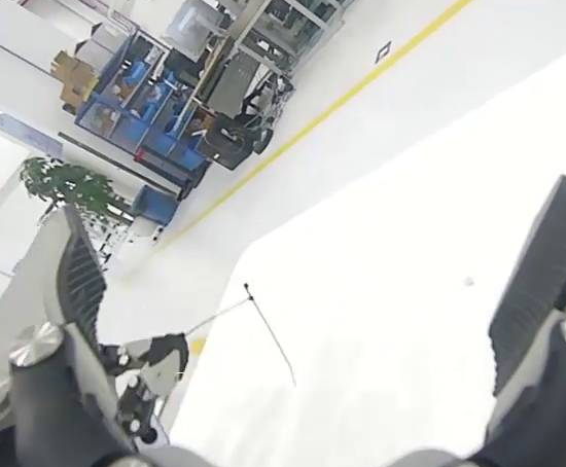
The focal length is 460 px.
- How far off is the spot at <333, 23> from the spot at <353, 173> in meters?
- 2.09 meters
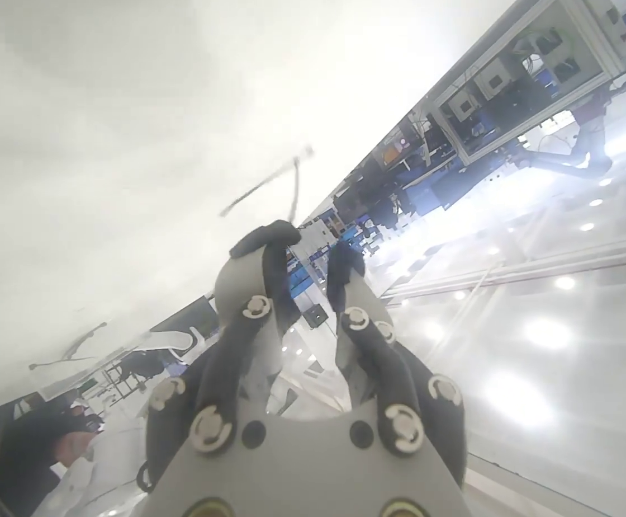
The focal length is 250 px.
- How far off is the spot at <73, 113> from the spot at <430, 181> in meters?
- 3.40 meters
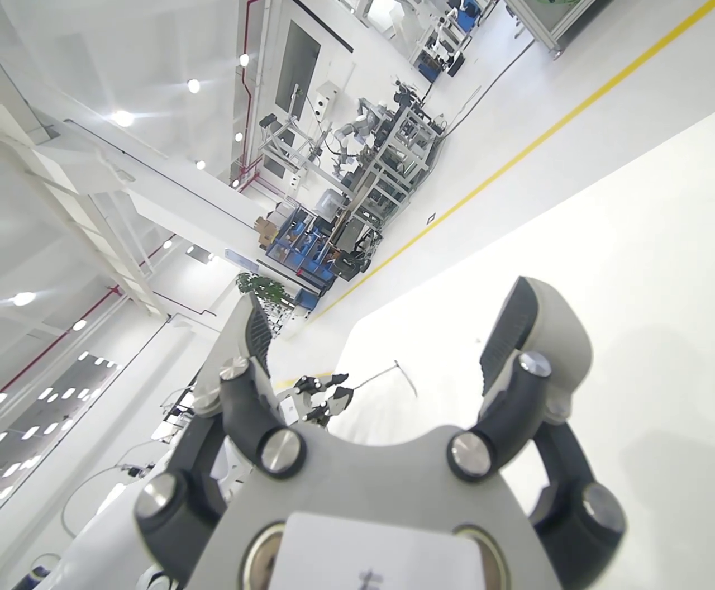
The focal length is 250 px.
- How far off is the spot at <319, 72> from the spot at <384, 437> in meters?
- 8.45 meters
